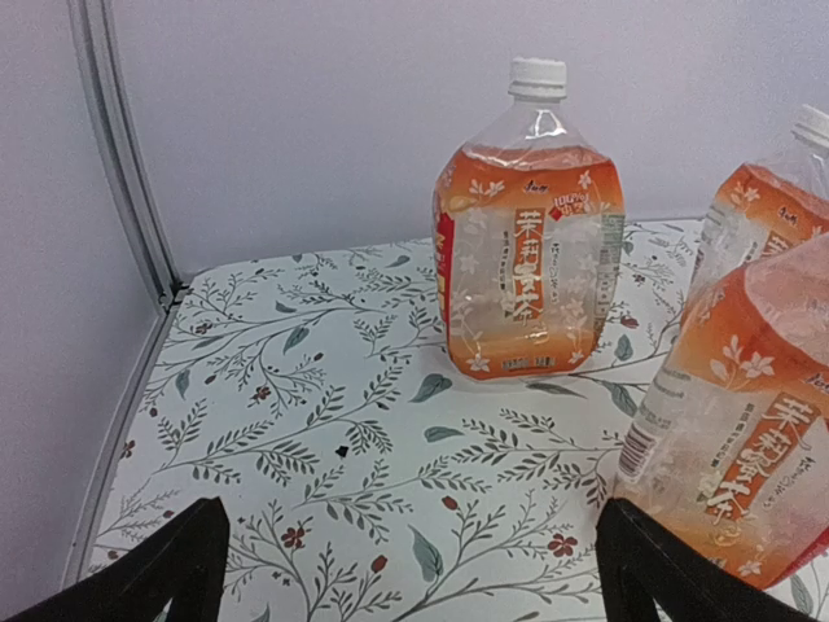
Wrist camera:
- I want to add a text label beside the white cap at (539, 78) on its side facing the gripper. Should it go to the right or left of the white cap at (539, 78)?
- left
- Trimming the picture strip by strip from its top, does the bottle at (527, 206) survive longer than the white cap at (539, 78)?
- yes
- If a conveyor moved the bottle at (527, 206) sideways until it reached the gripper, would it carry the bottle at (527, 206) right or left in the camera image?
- left
